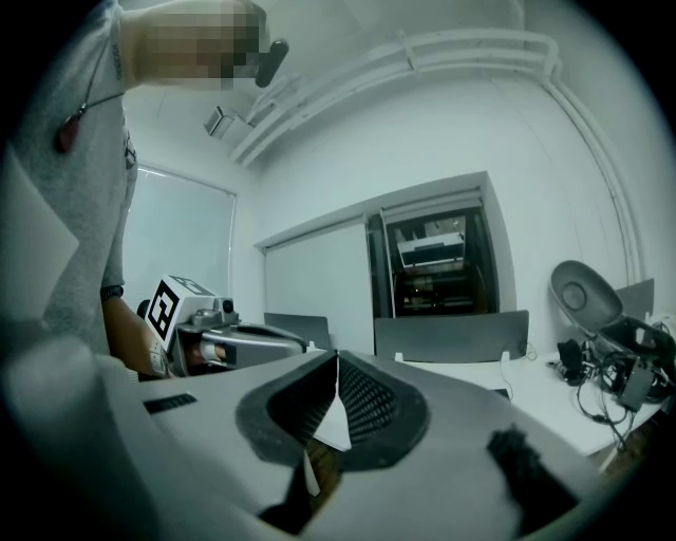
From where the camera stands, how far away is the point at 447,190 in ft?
2.905

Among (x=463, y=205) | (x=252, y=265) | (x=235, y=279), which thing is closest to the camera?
(x=463, y=205)

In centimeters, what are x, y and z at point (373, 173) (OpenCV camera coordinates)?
(23.5, -68.3, 101.3)

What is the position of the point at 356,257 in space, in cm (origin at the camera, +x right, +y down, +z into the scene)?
(12.6, -9.9, 120.8)

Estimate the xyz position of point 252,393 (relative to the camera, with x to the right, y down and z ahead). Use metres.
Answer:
(-0.036, 0.050, 0.050)

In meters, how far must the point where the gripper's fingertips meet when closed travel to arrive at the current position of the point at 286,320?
1.327

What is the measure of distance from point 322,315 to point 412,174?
124.5 centimetres

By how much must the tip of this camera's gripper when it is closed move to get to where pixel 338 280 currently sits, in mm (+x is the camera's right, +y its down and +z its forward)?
(-5, 30, 1163)

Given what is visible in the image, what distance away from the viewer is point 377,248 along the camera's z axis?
118.9 centimetres

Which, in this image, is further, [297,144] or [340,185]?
[297,144]

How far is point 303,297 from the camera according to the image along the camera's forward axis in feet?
4.734

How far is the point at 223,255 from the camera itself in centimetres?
145.8

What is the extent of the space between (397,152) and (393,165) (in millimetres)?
115

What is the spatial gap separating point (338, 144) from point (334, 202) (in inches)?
24.14

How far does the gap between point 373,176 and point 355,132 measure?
0.569m

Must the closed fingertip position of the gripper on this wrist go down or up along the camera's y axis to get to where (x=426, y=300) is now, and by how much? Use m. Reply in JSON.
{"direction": "down", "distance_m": 0.174}

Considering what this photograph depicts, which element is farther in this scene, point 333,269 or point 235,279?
point 235,279

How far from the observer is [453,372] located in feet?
1.901

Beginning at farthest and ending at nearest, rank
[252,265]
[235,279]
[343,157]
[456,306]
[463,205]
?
1. [252,265]
2. [235,279]
3. [343,157]
4. [456,306]
5. [463,205]

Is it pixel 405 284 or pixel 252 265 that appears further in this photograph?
pixel 252 265

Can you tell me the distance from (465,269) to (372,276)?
0.695m

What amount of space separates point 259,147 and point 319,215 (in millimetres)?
1217

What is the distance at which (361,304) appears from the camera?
115.4 centimetres

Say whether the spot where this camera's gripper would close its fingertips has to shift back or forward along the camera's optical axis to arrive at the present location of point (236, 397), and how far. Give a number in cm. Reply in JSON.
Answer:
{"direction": "back", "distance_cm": 6.1}

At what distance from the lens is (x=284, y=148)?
166.4 centimetres

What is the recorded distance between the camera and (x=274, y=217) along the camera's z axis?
1.558m

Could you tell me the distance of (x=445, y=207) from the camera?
3.100ft
